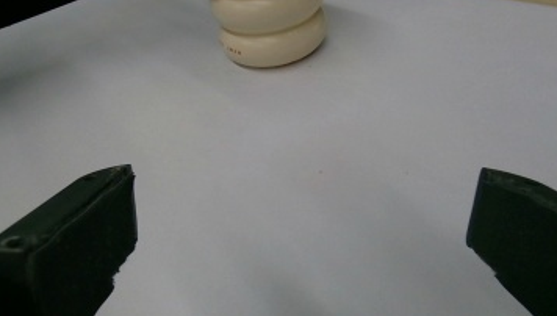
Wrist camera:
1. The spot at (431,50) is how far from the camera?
About 28.9 centimeters
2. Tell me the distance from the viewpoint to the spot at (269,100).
About 27.5 centimeters
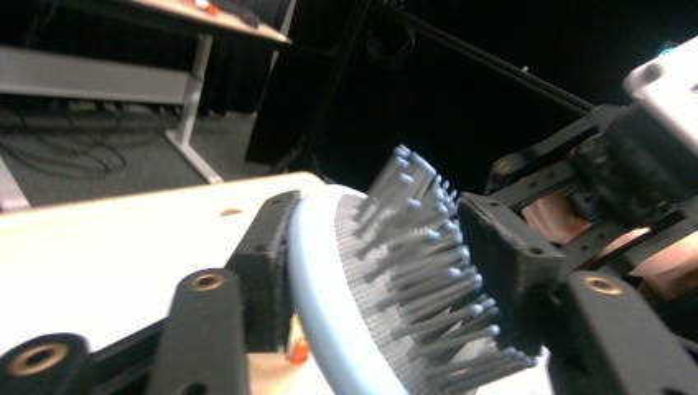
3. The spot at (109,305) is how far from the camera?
About 32.0 centimeters
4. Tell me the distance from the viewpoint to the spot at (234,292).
About 6.6 centimeters
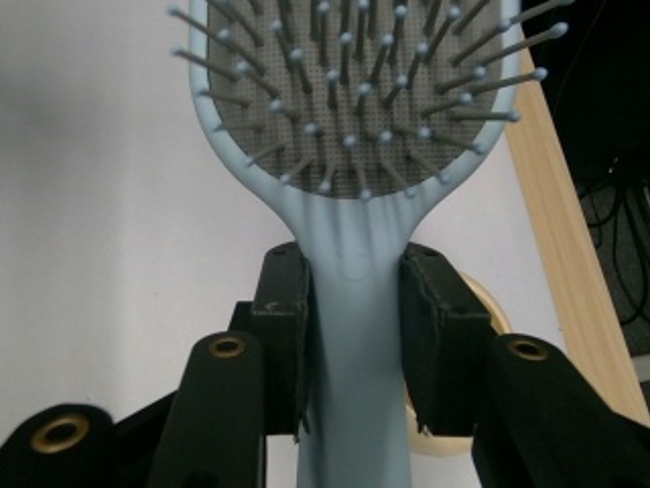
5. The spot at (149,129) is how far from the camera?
About 32.0 centimeters
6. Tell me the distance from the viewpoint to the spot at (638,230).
About 150.7 centimeters
